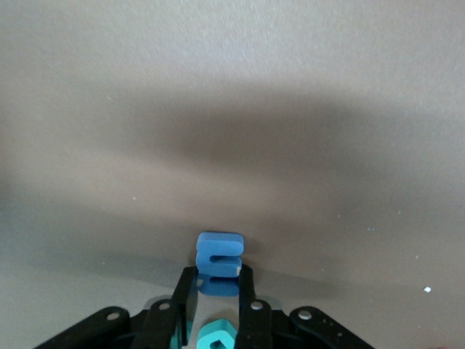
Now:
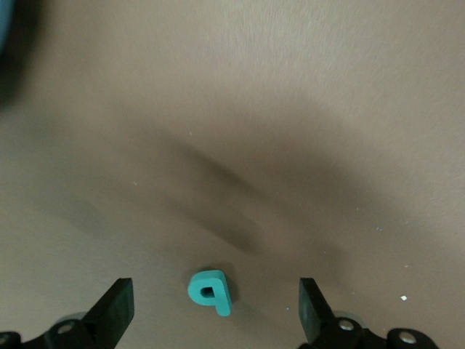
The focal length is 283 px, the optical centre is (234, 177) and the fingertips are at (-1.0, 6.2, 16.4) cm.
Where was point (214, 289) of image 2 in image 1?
[223, 341]
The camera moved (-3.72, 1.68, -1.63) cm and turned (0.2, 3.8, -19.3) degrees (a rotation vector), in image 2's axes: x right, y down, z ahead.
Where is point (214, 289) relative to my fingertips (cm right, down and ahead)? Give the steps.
In image 1: (223, 341)
Lens distortion: small
Without the rotation = (223, 341) rotated by (-0.2, -3.8, 19.3) degrees = (150, 328)
Shift in x = 150 - 214 = -64 px
Pixels from centre = 150 - 234 = -84 px
Depth = (focal length · move right - pixels from centre · move ahead) / shift = (283 · (-3.72) - (-84) · (-1.63)) / (-64) = (-1052.76 - 136.92) / (-64) = -1189.68 / (-64) = 18.6 cm
Right of the camera = (x - centre x) · depth / focal length = (214 - 234) · 18.6 / 283 = -1.3 cm
Down from the camera = (y - centre y) · depth / focal length = (289 - 177) · 18.6 / 283 = 7.4 cm
From the fingertips = (right, down, depth) - fingertips = (-1.3, 7.4, 18.6) - (-1.0, 6.2, 16.4) = (-0.3, 1.2, 2.2) cm
If I closed now, would that point be between the fingertips? no
